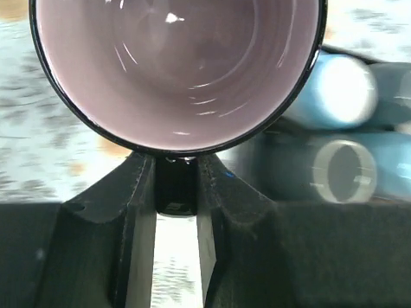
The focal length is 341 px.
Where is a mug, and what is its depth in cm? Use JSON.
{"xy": [179, 15], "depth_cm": 14.3}
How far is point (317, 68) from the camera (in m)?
0.362
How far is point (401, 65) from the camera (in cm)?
38.3
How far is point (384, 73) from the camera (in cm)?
38.7
